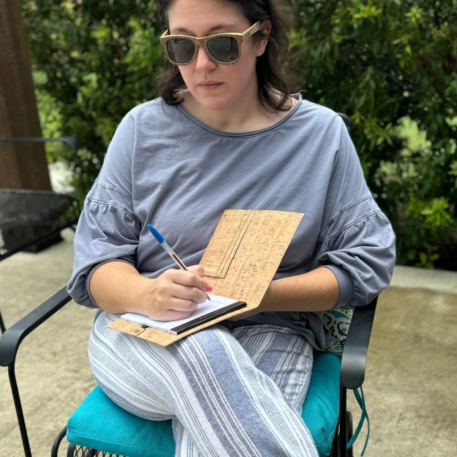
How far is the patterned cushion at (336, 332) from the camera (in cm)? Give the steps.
Opposite edges: (341, 308), (330, 353)
True span ≈ 13.8 cm
Apparent span = sqrt((341 - 330)^2 + (353 - 308)^2) = 46 px
Focal length ≈ 610 px
Depth = focal length * true span / apparent span = 610 * 13.8 / 46 = 183.0 cm
